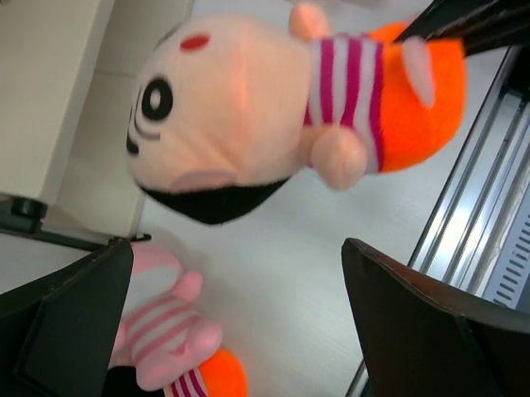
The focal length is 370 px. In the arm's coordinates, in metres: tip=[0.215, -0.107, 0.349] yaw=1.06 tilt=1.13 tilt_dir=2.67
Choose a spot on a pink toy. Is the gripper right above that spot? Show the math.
Pink toy: pixel (166, 339)
Going straight down, the gripper lands at: (262, 284)
Error right in the picture ≈ -0.095 m
Error up in the picture ≈ -0.057 m
Picture right, in the arm's axes = (cos(yaw), sin(yaw)) = (cos(1.06), sin(1.06)) = (0.489, 0.872)
Picture up, in the arm's axes = (-sin(yaw), cos(yaw)) = (-0.872, 0.489)
Move = error right × picture right + error up × picture up = -0.095 × (0.489, 0.872) + (-0.057) × (-0.872, 0.489) = (0.003, -0.111) m
Target = tip + move = (0.215, -0.107) + (0.003, -0.111) = (0.218, -0.218) m
Distance to move = √(0.003² + (-0.111)²) = 0.111 m
Lined up (within 0.02 m)? 0.111 ≥ 0.02, so no
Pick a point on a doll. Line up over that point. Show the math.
Doll: pixel (243, 103)
Going straight down, the gripper lands at: (262, 284)
Error right in the picture ≈ 0.005 m (measured parallel to the ground, though from here the point appears left of the landing spot)
Error up in the picture ≈ 0.060 m
Picture right, in the arm's axes = (cos(yaw), sin(yaw)) = (cos(1.06), sin(1.06)) = (0.489, 0.872)
Picture up, in the arm's axes = (-sin(yaw), cos(yaw)) = (-0.872, 0.489)
Move = error right × picture right + error up × picture up = 0.005 × (0.489, 0.872) + 0.060 × (-0.872, 0.489) = (-0.050, 0.034) m
Target = tip + move = (0.215, -0.107) + (-0.050, 0.034) = (0.165, -0.073) m
Distance to move = √((-0.050)² + 0.034²) = 0.060 m
Lined up already (within 0.02 m)? 0.060 ≥ 0.02, so no
